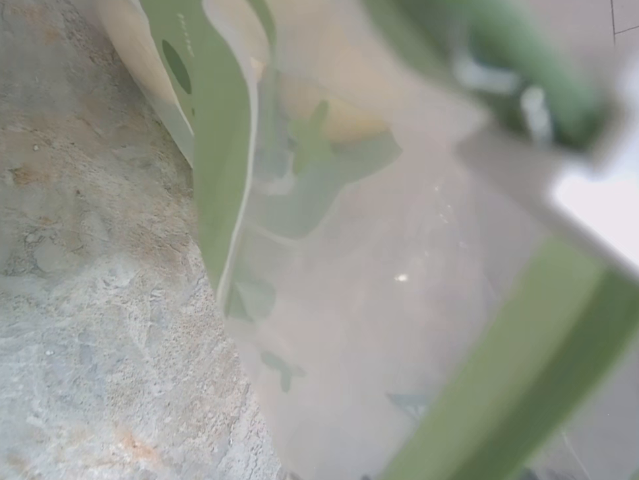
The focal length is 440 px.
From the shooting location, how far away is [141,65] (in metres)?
0.207

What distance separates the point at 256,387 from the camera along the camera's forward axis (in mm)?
260

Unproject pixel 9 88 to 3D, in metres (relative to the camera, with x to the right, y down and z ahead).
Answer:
(-0.122, -0.056, 0.177)

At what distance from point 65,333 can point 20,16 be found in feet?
0.402

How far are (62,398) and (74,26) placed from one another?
15.0 centimetres

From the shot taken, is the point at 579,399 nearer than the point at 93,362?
Yes

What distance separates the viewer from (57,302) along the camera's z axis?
18.5 cm

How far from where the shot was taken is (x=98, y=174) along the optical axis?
202 millimetres

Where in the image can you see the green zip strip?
(495, 404)

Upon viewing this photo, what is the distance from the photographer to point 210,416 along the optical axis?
23.7 cm

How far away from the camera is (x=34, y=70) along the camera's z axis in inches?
7.25

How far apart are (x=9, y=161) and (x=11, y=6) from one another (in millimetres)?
59

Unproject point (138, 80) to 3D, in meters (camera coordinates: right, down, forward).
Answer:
(-0.087, -0.071, 0.215)

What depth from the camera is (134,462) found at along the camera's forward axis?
0.671 feet

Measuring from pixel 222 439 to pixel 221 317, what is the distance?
0.062 metres

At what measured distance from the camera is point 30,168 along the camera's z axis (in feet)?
0.593

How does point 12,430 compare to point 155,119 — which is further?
point 155,119

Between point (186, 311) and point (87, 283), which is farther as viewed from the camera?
point (186, 311)
